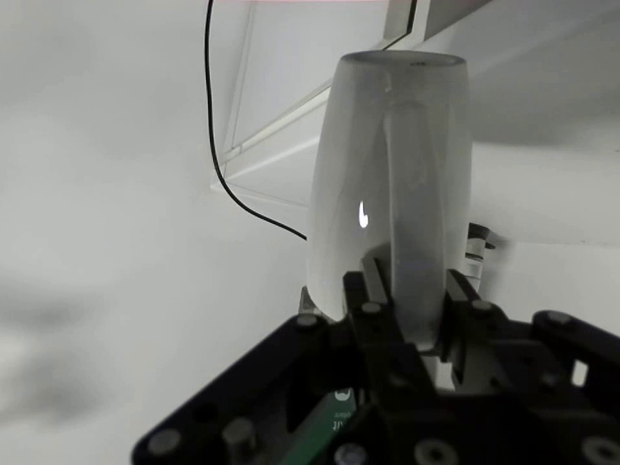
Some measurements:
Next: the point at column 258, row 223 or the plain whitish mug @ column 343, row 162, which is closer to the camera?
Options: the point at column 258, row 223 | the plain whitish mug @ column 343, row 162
the plain whitish mug @ column 343, row 162
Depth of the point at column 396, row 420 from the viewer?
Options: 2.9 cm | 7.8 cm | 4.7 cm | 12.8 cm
7.8 cm
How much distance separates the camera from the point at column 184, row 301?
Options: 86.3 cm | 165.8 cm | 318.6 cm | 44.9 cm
86.3 cm
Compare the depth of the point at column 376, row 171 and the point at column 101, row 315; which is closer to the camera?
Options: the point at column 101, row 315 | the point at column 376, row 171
the point at column 376, row 171
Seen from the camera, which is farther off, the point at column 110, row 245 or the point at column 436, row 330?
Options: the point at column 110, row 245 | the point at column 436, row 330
the point at column 110, row 245
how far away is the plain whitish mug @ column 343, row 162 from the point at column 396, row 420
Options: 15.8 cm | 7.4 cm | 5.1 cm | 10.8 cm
10.8 cm
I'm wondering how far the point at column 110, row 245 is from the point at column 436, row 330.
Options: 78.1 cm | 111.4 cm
78.1 cm
